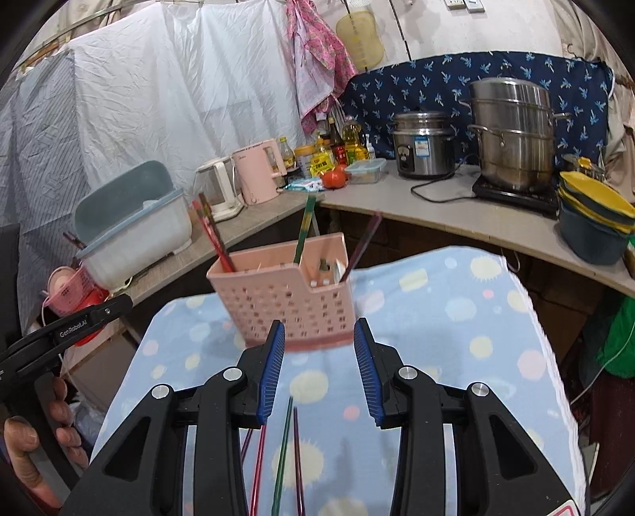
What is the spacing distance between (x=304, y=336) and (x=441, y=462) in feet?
1.014

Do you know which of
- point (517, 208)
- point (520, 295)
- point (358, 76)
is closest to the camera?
point (520, 295)

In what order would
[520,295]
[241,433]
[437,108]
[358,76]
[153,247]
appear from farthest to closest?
[358,76], [437,108], [153,247], [520,295], [241,433]

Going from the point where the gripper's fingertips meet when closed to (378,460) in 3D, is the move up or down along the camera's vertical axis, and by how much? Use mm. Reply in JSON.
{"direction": "down", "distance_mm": 167}

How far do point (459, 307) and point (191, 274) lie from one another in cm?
65.7

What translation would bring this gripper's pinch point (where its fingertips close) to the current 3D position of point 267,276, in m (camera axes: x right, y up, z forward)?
(-0.063, 0.026, 0.157)

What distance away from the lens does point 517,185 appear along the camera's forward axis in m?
0.495

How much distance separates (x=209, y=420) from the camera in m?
0.055

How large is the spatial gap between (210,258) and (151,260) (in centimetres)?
21.6

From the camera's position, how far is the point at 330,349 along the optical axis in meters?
0.339

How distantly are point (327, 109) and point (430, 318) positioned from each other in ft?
4.038

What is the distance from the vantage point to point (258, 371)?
81 mm

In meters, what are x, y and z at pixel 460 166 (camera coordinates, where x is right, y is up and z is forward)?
(0.653, 0.468, 0.939)

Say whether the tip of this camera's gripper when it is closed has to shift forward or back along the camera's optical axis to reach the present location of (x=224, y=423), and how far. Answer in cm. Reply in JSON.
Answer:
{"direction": "back", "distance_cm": 7.4}

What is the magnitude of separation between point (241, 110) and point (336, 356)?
1.089 meters

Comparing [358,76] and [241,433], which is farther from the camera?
[358,76]

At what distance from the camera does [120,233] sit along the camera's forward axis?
1.714 ft

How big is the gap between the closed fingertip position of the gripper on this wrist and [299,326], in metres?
0.211

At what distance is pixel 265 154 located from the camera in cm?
85.6

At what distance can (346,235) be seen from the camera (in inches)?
40.44

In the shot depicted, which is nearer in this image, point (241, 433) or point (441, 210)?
point (241, 433)

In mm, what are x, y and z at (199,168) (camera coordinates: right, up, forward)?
(-463, 381, 812)

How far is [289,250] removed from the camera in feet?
1.104

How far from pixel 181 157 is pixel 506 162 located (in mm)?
1118

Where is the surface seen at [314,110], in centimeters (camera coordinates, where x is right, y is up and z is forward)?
(-2.8, 82.9, 111.7)

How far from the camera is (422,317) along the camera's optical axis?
33.4 centimetres

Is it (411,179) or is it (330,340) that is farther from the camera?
(411,179)
